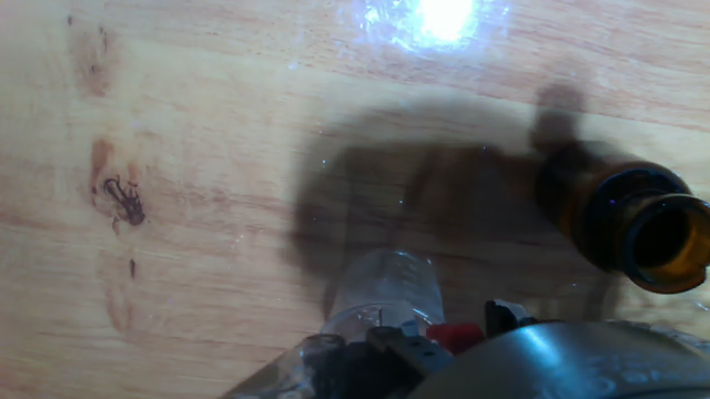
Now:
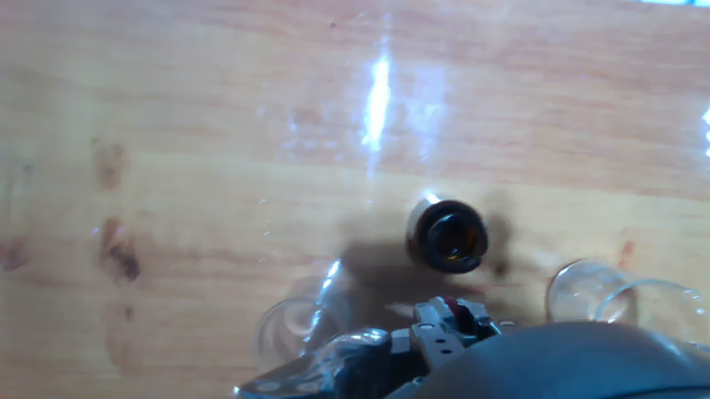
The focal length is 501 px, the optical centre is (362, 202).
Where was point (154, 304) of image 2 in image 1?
[167, 260]
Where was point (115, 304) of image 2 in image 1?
[115, 256]
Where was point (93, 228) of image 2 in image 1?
[78, 152]
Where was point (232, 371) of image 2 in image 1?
[268, 352]
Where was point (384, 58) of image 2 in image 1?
out of view
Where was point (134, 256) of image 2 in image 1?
[136, 194]
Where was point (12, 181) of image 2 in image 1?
out of view
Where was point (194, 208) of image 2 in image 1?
[220, 133]
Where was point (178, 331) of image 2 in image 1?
[199, 297]
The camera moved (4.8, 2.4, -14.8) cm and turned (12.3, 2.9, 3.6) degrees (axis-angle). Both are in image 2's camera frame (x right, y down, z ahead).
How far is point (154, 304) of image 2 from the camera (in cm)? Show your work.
In image 1: (167, 260)
Lens distortion: small
Corrected for the turn = (167, 260) rotated by (-12.3, -2.9, -3.6) degrees = (134, 390)
Disparity in y = 390 - 304 = 86 px
Pixels from centre = 390 - 202 = 188 px
Depth = (focal length * move down - pixels from centre * move ahead) / disparity = (501 * 2.4 - 188 * (-14.8)) / 86 = (1202.4 - (-2782.4)) / 86 = 3984.8 / 86 = 46.3 cm
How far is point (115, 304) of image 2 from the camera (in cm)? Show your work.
In image 1: (115, 256)
Lens distortion: small
Corrected for the turn = (115, 256) rotated by (-12.3, -2.9, -3.6) degrees = (76, 390)
Disparity in y = 390 - 304 = 86 px
Pixels from centre = 390 - 202 = 188 px
Depth = (focal length * move down - pixels from centre * move ahead) / disparity = (501 * 2.4 - 188 * (-14.8)) / 86 = (1202.4 - (-2782.4)) / 86 = 3984.8 / 86 = 46.3 cm
